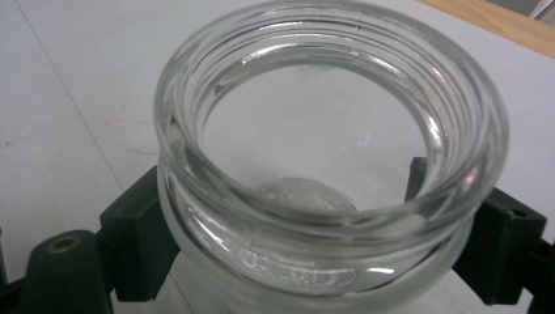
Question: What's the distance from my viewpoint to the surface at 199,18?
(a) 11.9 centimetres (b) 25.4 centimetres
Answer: (b)

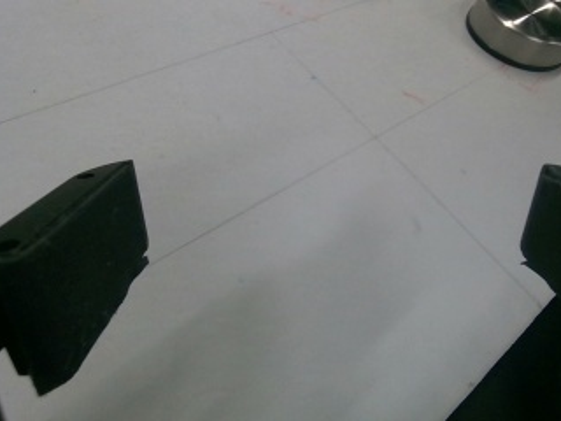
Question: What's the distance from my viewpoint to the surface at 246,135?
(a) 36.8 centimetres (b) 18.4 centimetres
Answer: (b)

